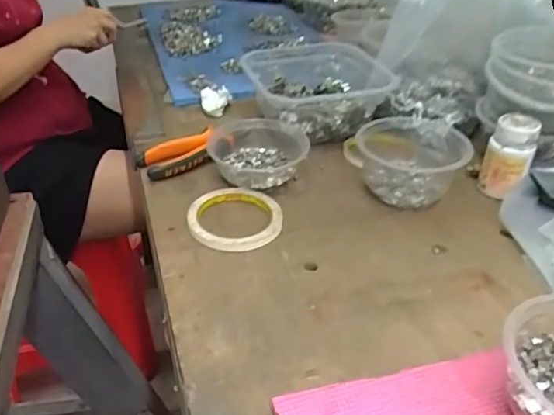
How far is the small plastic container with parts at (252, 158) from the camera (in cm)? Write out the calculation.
Edge pixels: (207, 149), (309, 149)
Physical size: about 12.3 cm
Apparent size = 309 - 207 = 102 px
Focal length: about 530 px
Depth = focal length * physical size / apparent size = 530 * 12.3 / 102 = 63.9 cm
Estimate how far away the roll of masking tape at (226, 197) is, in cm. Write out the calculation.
Edge pixels: (186, 220), (283, 220)
Physical size: about 10.2 cm
Apparent size = 283 - 186 = 97 px
Depth = focal length * physical size / apparent size = 530 * 10.2 / 97 = 55.7 cm
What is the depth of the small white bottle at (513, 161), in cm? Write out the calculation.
Edge pixels: (522, 114), (496, 199)
Physical size: about 9.5 cm
Apparent size = sqrt((522 - 496)^2 + (199 - 114)^2) = 89 px
Depth = focal length * physical size / apparent size = 530 * 9.5 / 89 = 56.6 cm
